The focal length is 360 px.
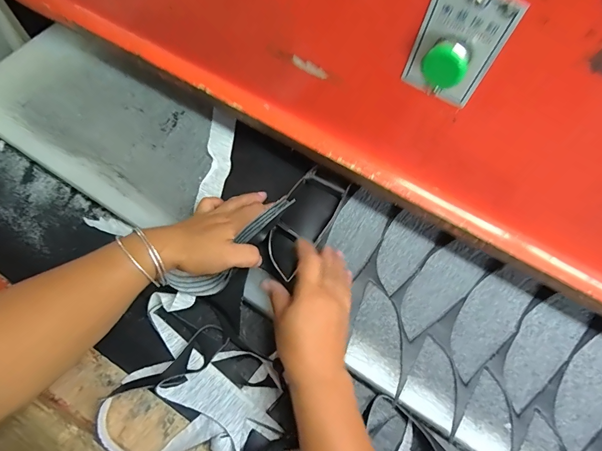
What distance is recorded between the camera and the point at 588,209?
0.33 metres

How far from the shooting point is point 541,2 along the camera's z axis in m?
0.23

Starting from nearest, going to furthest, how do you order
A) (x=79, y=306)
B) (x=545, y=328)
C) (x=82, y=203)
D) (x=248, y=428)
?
(x=79, y=306) → (x=248, y=428) → (x=545, y=328) → (x=82, y=203)

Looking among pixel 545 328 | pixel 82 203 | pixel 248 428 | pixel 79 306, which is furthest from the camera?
pixel 82 203

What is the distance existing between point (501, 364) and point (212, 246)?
34.9 centimetres

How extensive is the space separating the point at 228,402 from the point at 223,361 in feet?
0.17

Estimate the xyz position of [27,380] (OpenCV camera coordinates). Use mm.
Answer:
(-224, 126, 296)

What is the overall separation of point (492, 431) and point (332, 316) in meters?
0.22

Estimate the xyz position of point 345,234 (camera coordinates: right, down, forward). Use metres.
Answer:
(0.058, 0.011, 0.468)

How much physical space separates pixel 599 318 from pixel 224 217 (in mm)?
464

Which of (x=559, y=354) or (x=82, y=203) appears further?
(x=82, y=203)

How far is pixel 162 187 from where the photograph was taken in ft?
1.59

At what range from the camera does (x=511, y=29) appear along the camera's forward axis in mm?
247

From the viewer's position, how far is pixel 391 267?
45.1cm

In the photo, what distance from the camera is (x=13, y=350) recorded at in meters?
0.29

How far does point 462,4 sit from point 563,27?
0.212ft

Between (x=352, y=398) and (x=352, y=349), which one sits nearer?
(x=352, y=398)

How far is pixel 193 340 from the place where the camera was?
1.387 feet

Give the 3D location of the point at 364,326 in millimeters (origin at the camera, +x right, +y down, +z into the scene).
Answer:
(74, 117, 421)

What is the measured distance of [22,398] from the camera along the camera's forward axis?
0.976 feet

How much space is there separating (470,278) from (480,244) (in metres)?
0.06

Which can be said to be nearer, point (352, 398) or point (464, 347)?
point (352, 398)

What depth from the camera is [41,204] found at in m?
0.50
